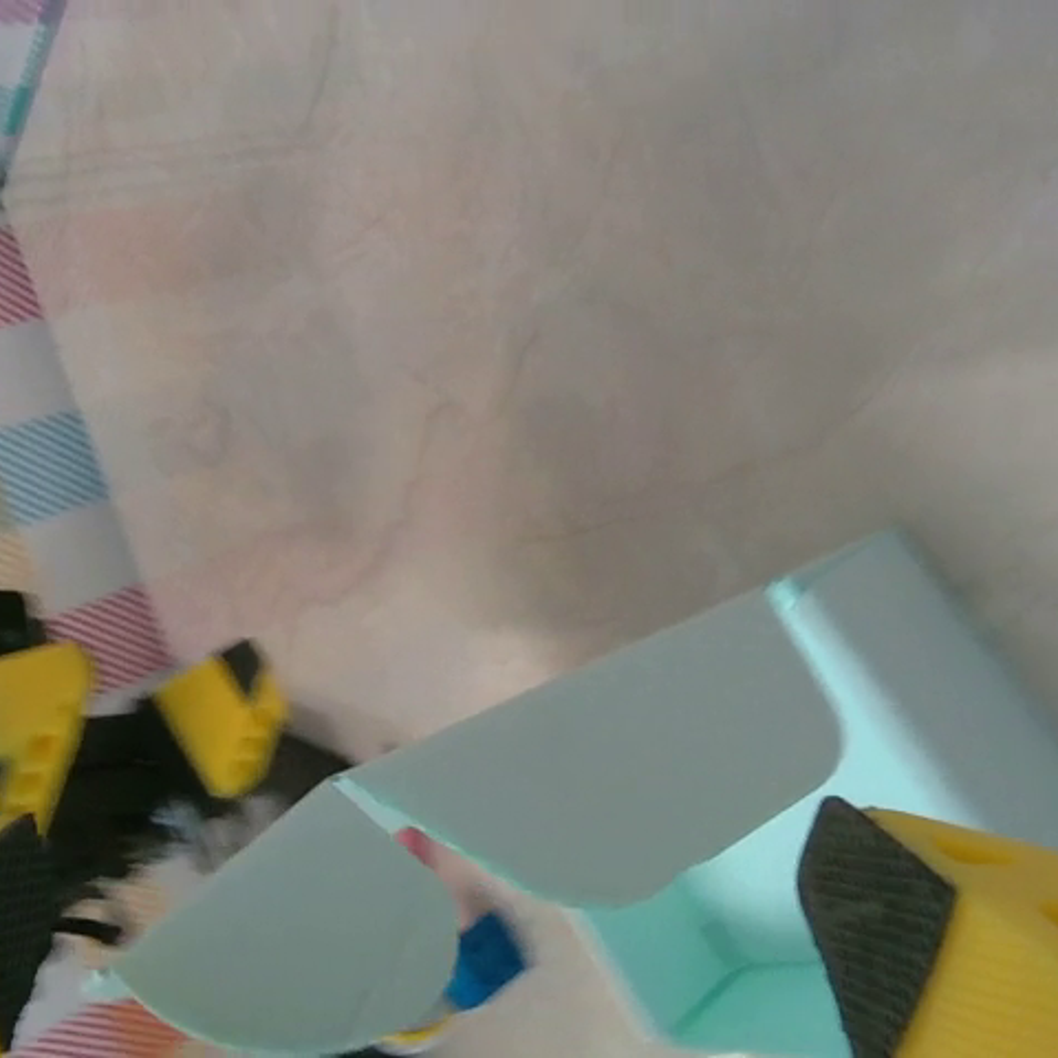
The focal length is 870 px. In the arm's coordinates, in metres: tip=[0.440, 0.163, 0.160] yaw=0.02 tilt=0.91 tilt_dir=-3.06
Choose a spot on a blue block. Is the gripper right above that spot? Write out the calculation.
Blue block: pixel (492, 957)
Where the gripper would land: (1012, 479)
Error right in the picture ≈ -0.135 m
Error up in the picture ≈ -0.297 m
Picture right, in the arm's axes = (cos(yaw), sin(yaw)) = (cos(0.02), sin(0.02)) = (1.000, 0.020)
Picture up, in the arm's axes = (-sin(yaw), cos(yaw)) = (-0.020, 1.000)
Move = error right · picture right + error up · picture up = -0.135 · (1.000, 0.020) + (-0.297) · (-0.020, 1.000) = (-0.129, -0.300) m
Target = tip + move = (0.440, 0.163) + (-0.129, -0.300) = (0.311, -0.137) m
Distance to move = √((-0.129)² + (-0.300)²) = 0.327 m
Lined up (within 0.02 m)? 0.327 ≥ 0.02, so no
